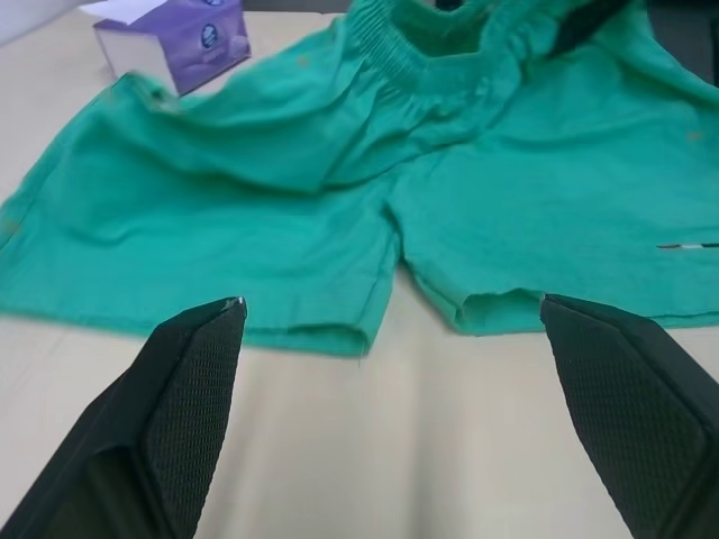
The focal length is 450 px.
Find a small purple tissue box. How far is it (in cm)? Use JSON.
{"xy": [185, 42], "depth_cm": 43.2}
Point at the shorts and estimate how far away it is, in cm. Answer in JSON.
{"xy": [422, 137], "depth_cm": 31.8}
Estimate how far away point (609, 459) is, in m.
0.08
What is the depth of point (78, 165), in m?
0.26
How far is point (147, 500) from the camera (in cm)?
6.2
